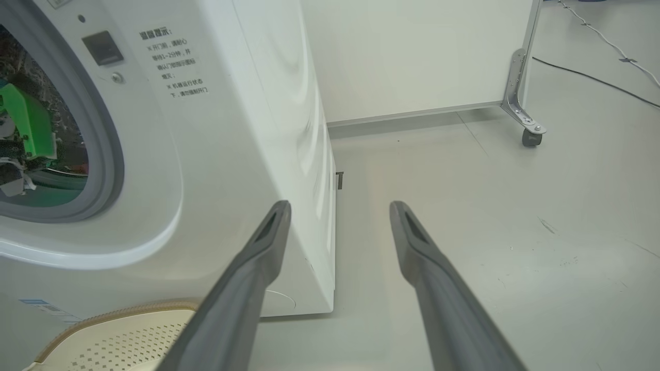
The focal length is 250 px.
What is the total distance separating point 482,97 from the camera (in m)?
0.776

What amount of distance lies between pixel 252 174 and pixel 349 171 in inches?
22.25

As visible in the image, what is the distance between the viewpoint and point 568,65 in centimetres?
105.8

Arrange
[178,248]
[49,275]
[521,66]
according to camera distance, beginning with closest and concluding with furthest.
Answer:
[178,248]
[49,275]
[521,66]

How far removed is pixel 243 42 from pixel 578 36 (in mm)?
1941

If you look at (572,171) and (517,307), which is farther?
(572,171)

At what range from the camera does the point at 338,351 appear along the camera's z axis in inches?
16.55

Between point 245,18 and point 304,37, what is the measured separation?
371mm

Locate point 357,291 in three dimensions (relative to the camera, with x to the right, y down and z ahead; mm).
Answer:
(54, 177, 494)

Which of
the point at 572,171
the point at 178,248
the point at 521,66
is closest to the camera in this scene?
the point at 178,248

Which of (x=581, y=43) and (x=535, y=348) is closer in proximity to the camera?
(x=535, y=348)

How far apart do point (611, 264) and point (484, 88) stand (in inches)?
21.95

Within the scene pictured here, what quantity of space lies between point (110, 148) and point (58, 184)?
7.40 inches

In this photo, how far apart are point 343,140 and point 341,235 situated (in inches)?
17.36

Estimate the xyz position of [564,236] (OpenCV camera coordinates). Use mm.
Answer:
(480, 73, 501)

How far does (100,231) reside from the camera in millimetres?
319

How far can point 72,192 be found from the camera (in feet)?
1.020

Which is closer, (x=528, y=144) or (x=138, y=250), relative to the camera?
(x=138, y=250)

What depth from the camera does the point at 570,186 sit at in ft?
1.937

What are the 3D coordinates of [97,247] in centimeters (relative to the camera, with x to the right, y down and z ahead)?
(-31.8, 6.4, 33.9)

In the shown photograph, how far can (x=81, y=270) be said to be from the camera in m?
0.346

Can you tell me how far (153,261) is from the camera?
1.081ft

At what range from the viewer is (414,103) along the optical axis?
792 mm
